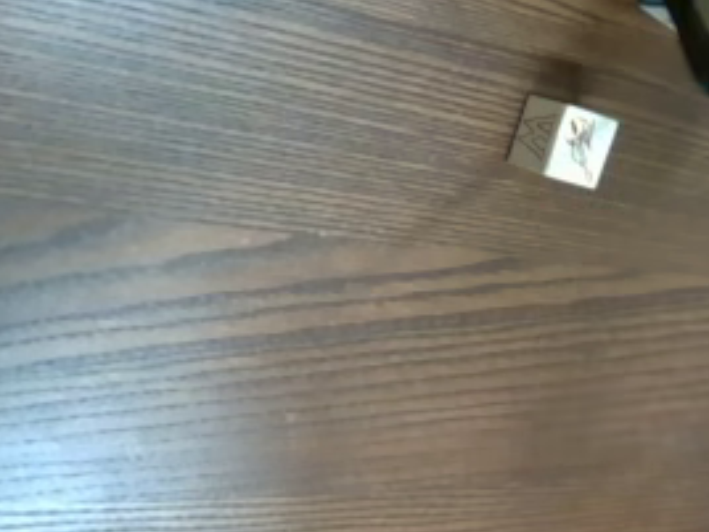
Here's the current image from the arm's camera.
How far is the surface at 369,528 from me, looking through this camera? 41.1 centimeters
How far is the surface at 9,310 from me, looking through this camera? 31.4 centimeters
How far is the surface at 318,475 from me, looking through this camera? 39.0 centimeters
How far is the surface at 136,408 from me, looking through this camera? 34.5 centimeters
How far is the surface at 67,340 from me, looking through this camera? 32.5 centimeters
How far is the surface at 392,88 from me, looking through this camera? 34.6 centimeters
